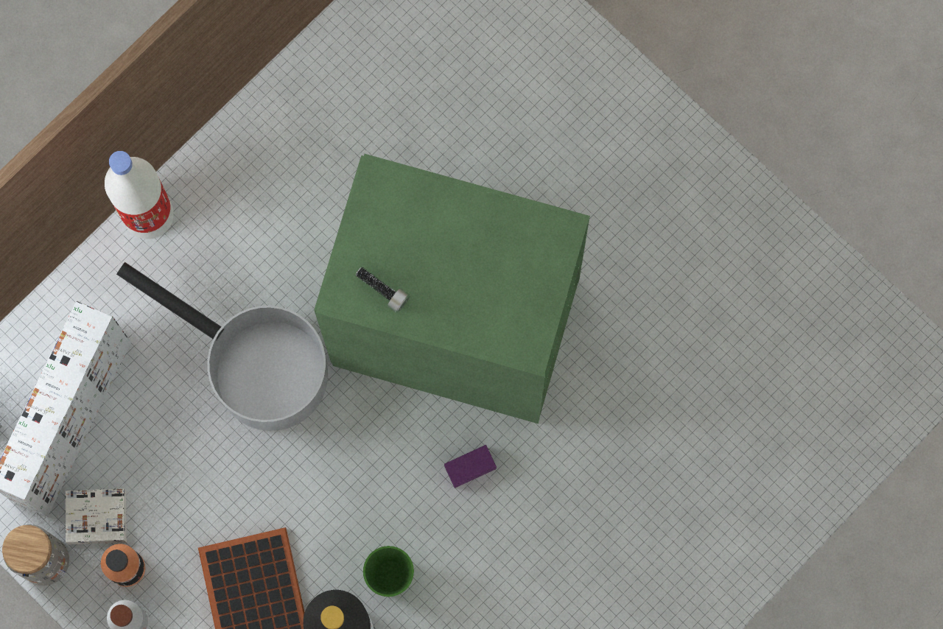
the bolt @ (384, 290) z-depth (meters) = 3.36
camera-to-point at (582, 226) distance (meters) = 3.40
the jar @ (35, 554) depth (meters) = 3.54
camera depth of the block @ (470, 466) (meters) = 3.69
